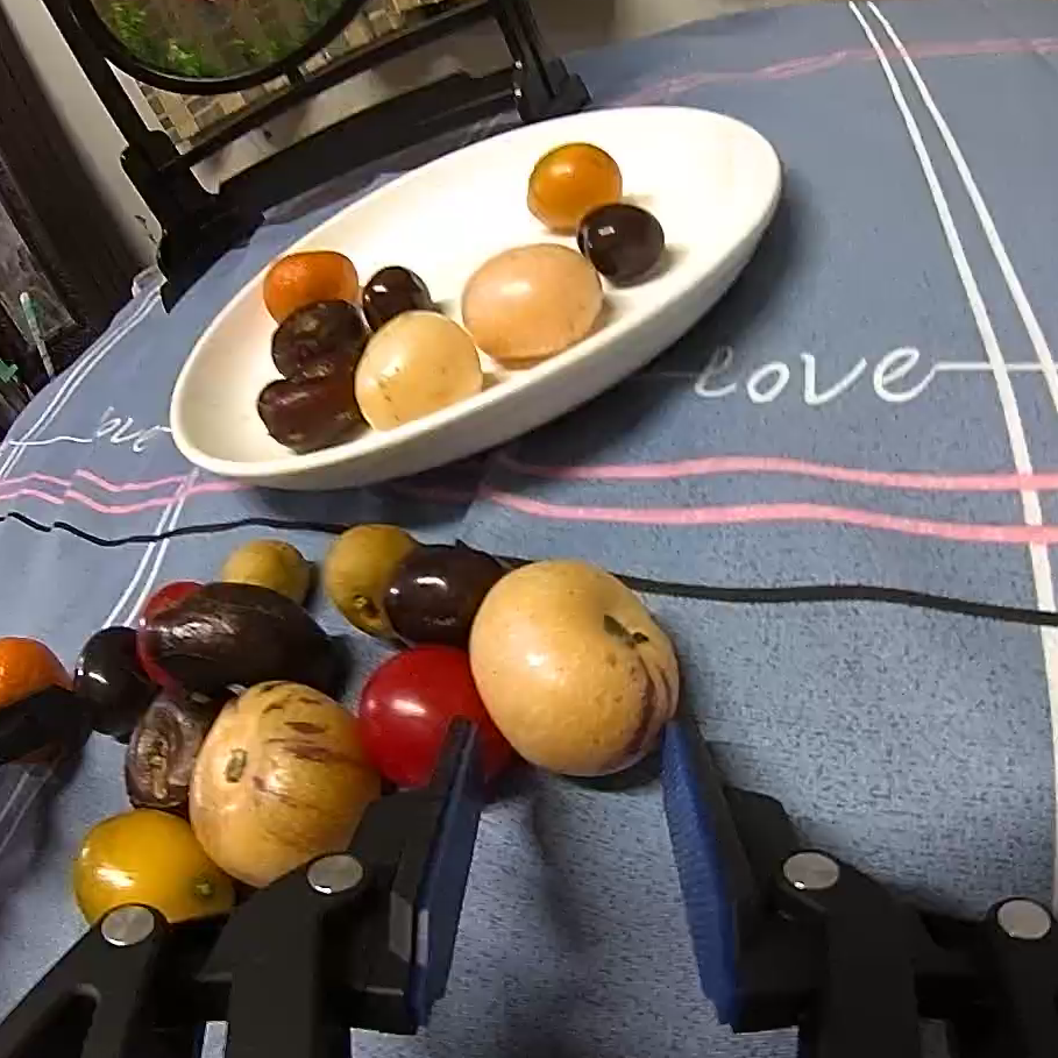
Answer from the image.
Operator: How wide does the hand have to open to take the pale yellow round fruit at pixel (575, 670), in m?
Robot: 0.033 m
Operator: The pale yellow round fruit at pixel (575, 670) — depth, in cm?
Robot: 11.4 cm
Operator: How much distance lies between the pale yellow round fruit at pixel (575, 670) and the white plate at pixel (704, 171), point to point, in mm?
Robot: 233 mm
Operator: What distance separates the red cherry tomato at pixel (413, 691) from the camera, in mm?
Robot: 131 mm
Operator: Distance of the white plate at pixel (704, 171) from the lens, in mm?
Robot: 258 mm
